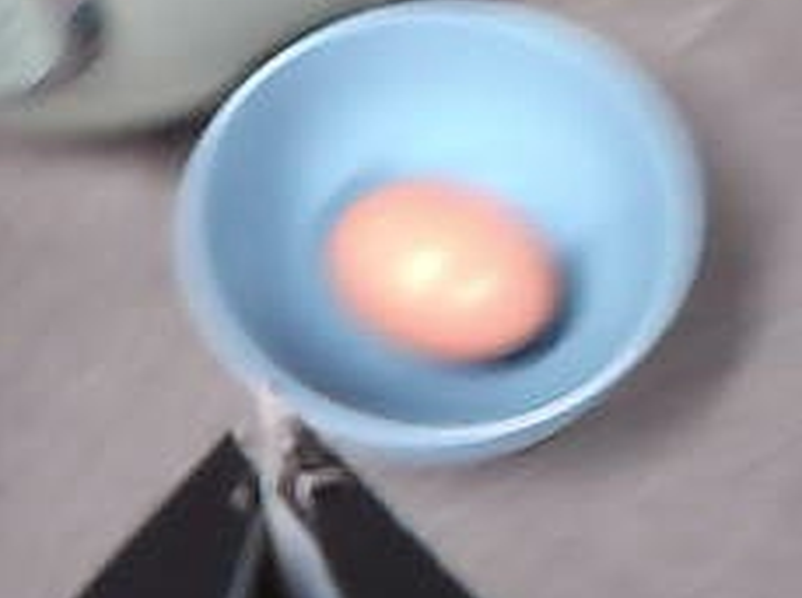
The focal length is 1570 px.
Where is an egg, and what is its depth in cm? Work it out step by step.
Pixel: (439, 267)
Opposite edges: (337, 218), (550, 324)
Span in the image = sqrt((550 - 337)^2 + (324 - 218)^2) = 238 px
Physical span: about 6.1 cm
Depth = focal length * physical span / span in the image = 1570 * 6.1 / 238 = 40.2 cm
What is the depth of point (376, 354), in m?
0.405
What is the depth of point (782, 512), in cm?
38.4
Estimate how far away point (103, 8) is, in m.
0.384
